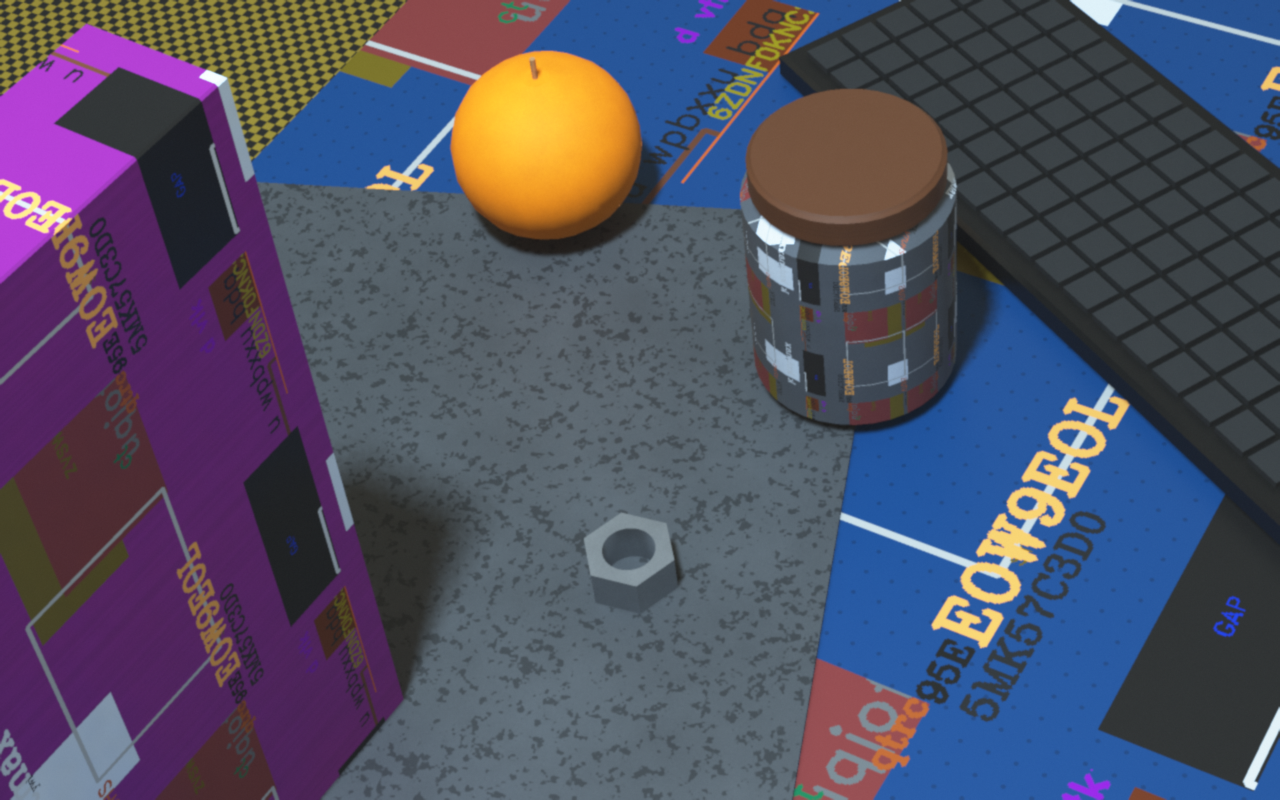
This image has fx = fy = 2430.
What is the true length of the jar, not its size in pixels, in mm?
132 millimeters

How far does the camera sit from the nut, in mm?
935 millimeters

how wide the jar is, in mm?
80 millimeters

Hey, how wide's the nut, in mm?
31 millimeters

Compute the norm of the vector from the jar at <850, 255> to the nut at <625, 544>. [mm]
141 millimeters

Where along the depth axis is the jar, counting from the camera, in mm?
903 millimeters

